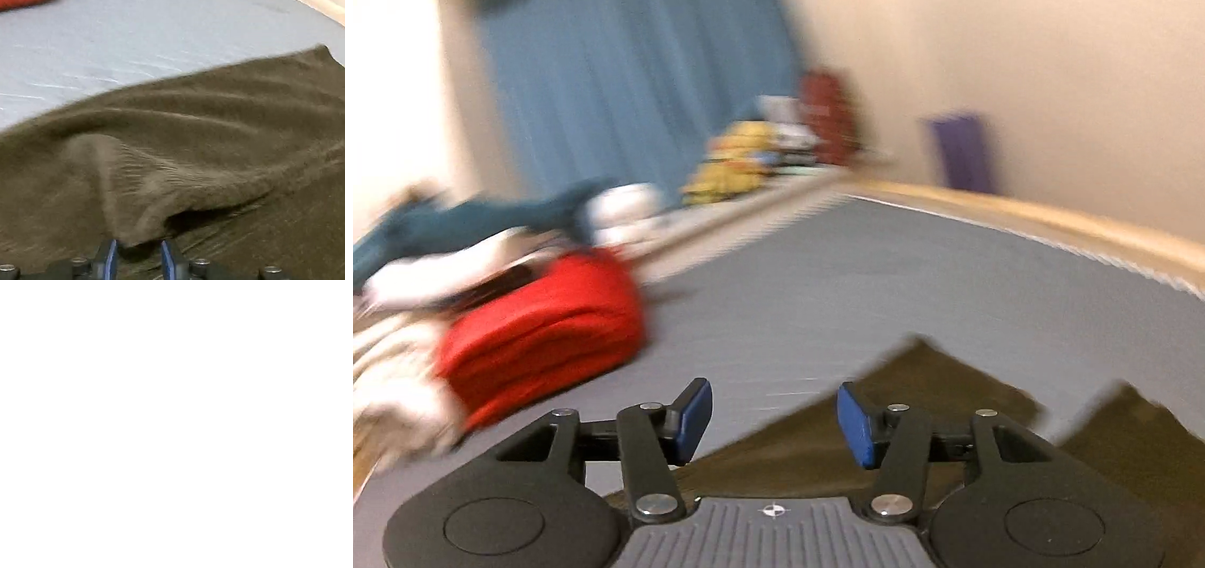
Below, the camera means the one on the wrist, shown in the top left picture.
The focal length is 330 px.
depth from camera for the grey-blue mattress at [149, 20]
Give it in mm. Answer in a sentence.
Looking through the camera, the grey-blue mattress at [149, 20] is about 675 mm away.
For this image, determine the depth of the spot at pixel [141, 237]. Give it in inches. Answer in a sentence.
The camera is separated from the spot at pixel [141, 237] by 9.4 in.
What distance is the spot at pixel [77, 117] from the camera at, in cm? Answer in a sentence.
The depth of the spot at pixel [77, 117] is 33.6 cm.
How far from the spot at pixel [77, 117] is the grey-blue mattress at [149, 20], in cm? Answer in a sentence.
Measured in 3D, the distance from the grey-blue mattress at [149, 20] to the spot at pixel [77, 117] is 41.7 cm.
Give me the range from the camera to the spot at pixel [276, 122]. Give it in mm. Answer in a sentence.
From where the picture was taken, the spot at pixel [276, 122] is about 391 mm away.
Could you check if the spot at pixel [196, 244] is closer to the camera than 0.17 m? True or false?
False
